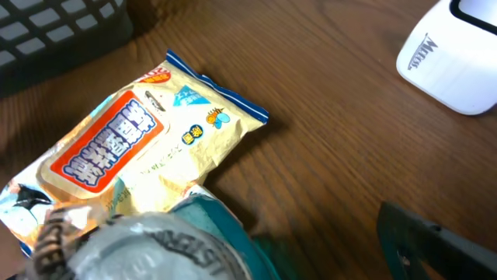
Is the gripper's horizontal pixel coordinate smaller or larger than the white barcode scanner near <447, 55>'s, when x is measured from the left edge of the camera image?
Smaller.
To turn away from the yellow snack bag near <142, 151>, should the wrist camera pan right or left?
Right.
